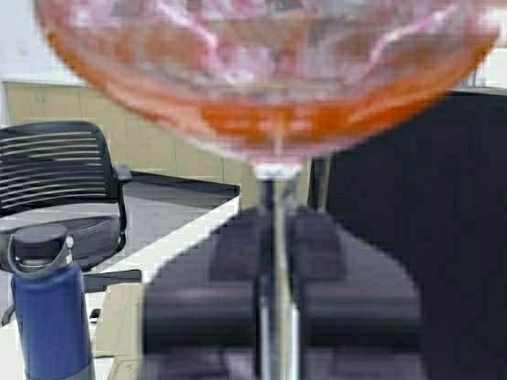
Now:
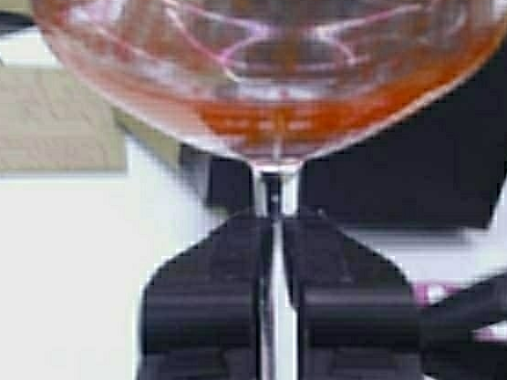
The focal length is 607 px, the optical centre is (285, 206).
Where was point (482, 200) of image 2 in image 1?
out of view
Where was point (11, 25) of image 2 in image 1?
[141, 186]
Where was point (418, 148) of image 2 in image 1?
out of view
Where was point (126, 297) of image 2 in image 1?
out of view
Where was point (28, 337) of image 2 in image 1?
out of view
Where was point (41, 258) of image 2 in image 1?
out of view
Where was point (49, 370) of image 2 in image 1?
out of view
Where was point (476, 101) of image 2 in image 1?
out of view
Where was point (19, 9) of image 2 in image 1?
[149, 172]
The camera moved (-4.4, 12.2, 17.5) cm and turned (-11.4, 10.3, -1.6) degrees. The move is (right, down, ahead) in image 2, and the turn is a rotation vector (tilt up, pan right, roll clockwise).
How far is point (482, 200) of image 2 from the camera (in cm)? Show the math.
In image 1: out of view, so can't triangulate
Depth by eye ≈ 56.7 cm
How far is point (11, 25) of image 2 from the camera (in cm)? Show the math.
In image 1: (141, 186)
Lens distortion: small
Corrected for the turn = (141, 186) rotated by (11.4, -10.3, 1.6) degrees = (15, 51)
Disparity in y = 51 - 25 = 26 px
Pixels from centre = 51 - 206 = -155 px
Depth = (focal length · move down - pixels from centre · move ahead) / disparity = (607 · 12.2 - (-155) · 17.5) / 26 = (7405.4 - (-2712.5)) / 26 = 10117.9 / 26 = 389.1 cm
